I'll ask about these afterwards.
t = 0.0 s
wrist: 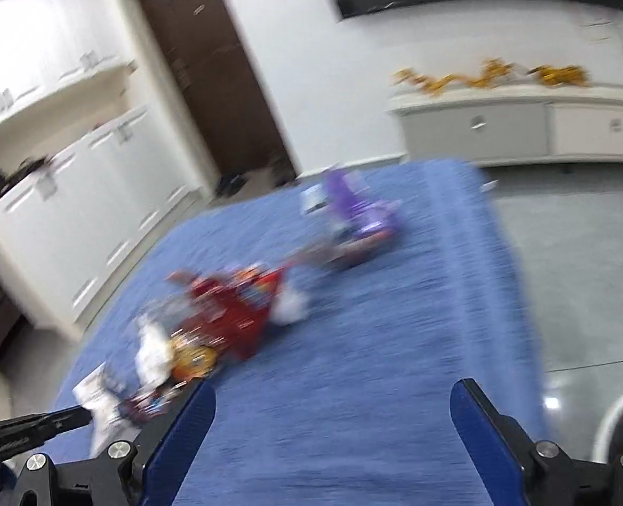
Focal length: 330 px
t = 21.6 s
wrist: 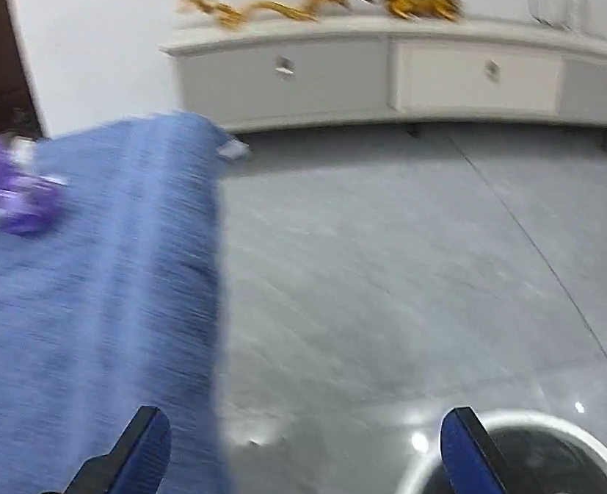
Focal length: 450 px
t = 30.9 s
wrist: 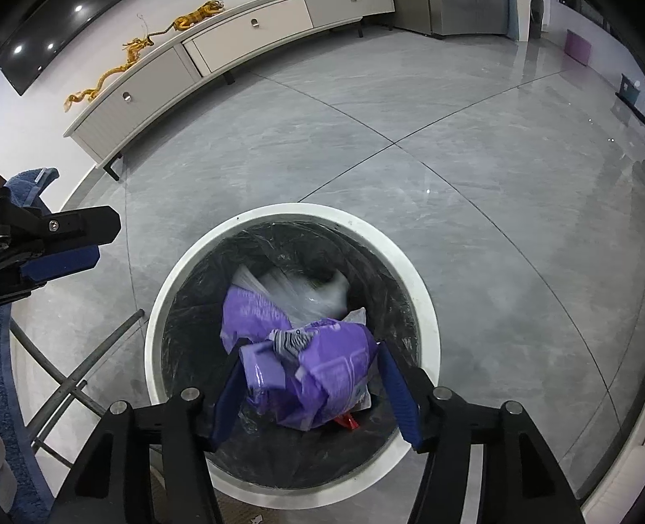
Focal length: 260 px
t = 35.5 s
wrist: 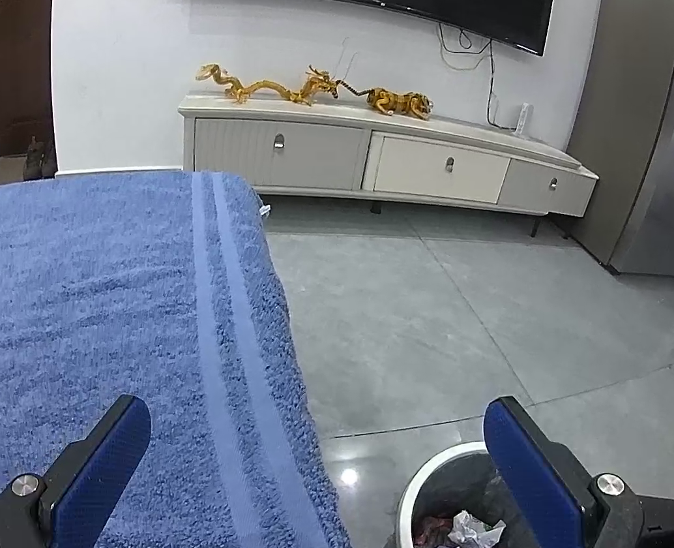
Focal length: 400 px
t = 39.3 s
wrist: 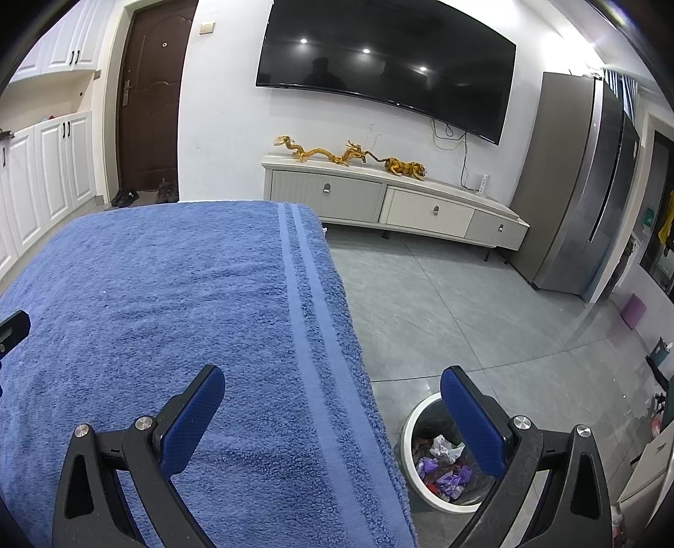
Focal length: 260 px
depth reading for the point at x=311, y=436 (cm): 16.5
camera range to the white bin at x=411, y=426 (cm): 38.0
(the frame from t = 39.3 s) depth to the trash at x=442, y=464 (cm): 42.0
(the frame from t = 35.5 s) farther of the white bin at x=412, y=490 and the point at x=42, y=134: point at x=42, y=134
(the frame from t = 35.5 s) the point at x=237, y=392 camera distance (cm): 23.2
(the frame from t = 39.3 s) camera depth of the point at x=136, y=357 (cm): 17.8
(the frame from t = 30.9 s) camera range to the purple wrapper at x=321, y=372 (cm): 9.0
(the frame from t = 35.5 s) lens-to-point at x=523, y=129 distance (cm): 168.8
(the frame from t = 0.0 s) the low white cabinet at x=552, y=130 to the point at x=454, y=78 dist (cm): 44.7
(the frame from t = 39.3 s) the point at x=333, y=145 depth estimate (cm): 134.3
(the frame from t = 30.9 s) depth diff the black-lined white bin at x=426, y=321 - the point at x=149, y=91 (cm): -58.3
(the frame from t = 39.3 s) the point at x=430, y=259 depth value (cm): 147.5
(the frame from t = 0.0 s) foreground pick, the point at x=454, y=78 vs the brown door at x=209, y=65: point at x=454, y=78
